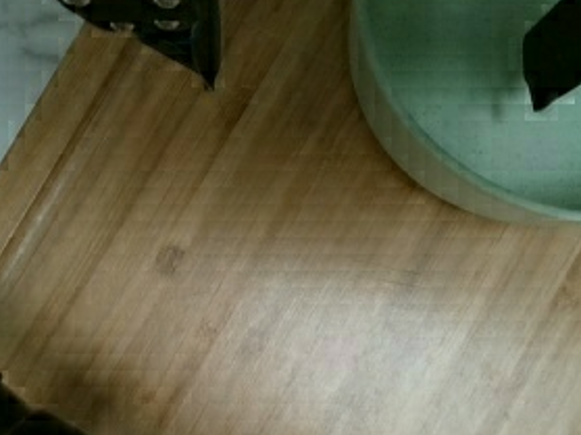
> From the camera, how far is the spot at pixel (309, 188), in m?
Close to 0.205 meters.
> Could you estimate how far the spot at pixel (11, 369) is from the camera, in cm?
About 20.0 centimeters.
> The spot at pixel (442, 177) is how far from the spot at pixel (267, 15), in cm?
Just about 8.6 centimeters.
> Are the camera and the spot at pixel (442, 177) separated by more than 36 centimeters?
No
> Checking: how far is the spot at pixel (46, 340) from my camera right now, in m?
Looks like 0.201 meters.
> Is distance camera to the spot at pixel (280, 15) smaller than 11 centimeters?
No
